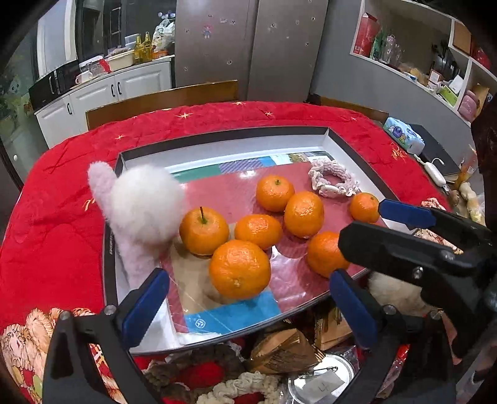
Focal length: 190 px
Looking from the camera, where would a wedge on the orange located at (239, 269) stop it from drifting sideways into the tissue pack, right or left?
right
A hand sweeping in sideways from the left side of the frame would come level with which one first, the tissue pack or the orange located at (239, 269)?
the orange
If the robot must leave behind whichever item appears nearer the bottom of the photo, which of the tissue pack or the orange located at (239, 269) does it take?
the tissue pack
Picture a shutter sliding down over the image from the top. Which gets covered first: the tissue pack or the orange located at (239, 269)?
the tissue pack
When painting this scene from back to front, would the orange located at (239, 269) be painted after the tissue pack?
yes
